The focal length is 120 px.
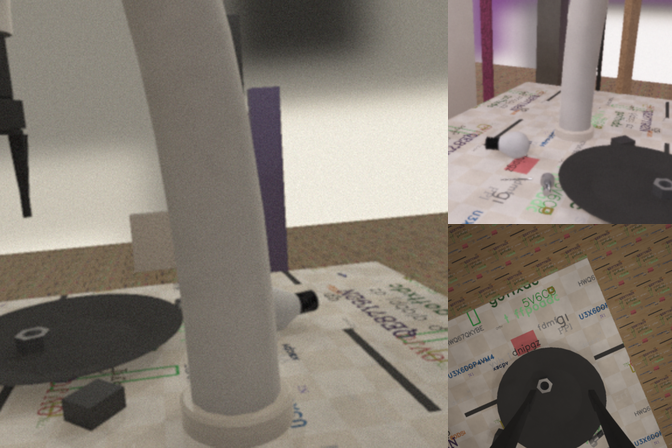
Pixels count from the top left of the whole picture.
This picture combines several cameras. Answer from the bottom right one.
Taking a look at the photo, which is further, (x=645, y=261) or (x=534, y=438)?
(x=645, y=261)

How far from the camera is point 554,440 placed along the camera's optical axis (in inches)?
11.48

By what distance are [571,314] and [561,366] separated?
128 millimetres

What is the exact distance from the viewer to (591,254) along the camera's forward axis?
997 millimetres

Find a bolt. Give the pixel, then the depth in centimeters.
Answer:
(595, 438), 28.8 centimeters

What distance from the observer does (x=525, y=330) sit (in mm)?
292

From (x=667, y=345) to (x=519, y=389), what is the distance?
4.175ft

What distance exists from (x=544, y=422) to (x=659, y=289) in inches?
50.67

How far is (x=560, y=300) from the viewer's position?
287 millimetres

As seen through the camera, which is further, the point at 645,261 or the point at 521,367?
the point at 645,261

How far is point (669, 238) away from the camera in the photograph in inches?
38.75

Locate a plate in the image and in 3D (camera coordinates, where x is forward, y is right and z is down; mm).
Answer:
(556, 408), at (297, -10, 178)

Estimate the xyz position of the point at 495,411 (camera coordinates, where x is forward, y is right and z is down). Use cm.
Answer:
(30.3, -16.2, 18.9)

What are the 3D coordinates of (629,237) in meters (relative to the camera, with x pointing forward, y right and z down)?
(0.987, 0.577, -0.816)

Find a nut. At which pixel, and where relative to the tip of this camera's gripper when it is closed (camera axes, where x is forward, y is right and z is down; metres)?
[543, 388], offset (0.130, -0.043, 0.050)

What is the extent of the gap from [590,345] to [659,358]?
3.607 ft

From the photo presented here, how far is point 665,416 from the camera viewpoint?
3.490ft

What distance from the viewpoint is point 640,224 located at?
981 mm

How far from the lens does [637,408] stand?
0.983 feet
